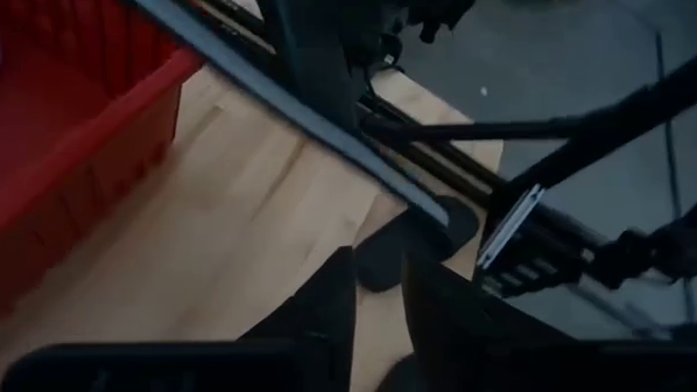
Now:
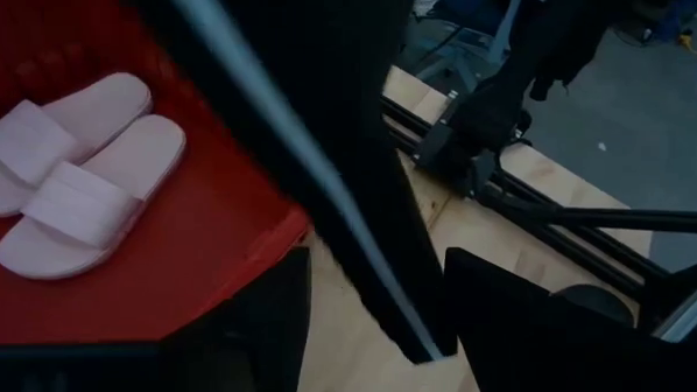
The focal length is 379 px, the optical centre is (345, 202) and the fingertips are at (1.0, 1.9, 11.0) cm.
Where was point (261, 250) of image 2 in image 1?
[69, 142]
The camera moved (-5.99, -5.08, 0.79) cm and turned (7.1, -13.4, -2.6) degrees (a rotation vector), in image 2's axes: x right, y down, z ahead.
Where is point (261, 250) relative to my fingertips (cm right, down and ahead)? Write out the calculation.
Match in image 1: (69, 142)
Lens distortion: small
With the camera's turn undone = (69, 142) rotated by (-7.1, 13.4, 2.6) degrees = (191, 185)
Disparity in x = 191 - 261 = -70 px
Pixels from centre = 191 - 345 = -154 px
Depth = (focal length × move right - pixels from centre × move ahead) / disparity = (379 × (-5.99) - (-154) × 0.79) / (-70) = (-2270.21 - (-121.66)) / (-70) = -2148.55 / (-70) = 30.7 cm
Right of the camera = (x - centre x) × depth / focal length = (261 - 345) × 30.7 / 379 = -6.8 cm
Down from the camera = (y - centre y) × depth / focal length = (250 - 202) × 30.7 / 379 = 3.9 cm
From the fingertips = (right, down, depth) - fingertips = (-6.8, 3.9, 30.7) - (1.0, 1.9, 11.0) = (-7.8, 2.0, 19.7) cm
If I closed now, would that point be between the fingertips? no
